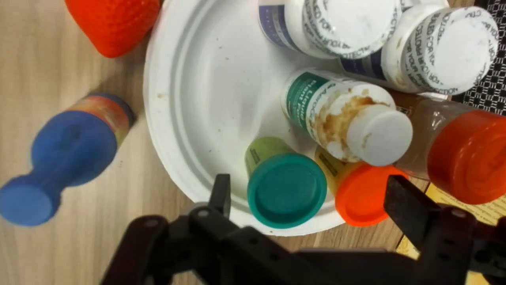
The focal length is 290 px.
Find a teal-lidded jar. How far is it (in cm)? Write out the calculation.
Pixel: (286, 189)
Opposite edges: (284, 141), (289, 227)
Span in pixels = √((289 − 284)² + (227 − 141)²) = 86 px
True span ≈ 5.7 cm
Distance from the camera = focal length × true span / span in pixels = 290 × 5.7 / 86 = 19.2 cm
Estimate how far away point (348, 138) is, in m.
0.134
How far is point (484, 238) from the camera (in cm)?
11.0
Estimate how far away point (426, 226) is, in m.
0.124
